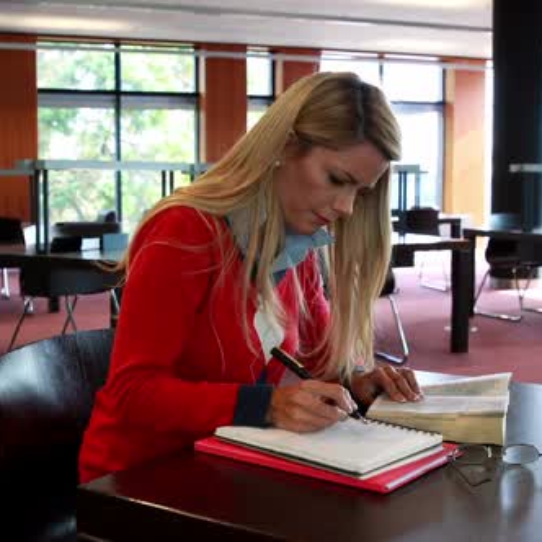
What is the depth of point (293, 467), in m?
1.183
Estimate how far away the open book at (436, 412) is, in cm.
134.7
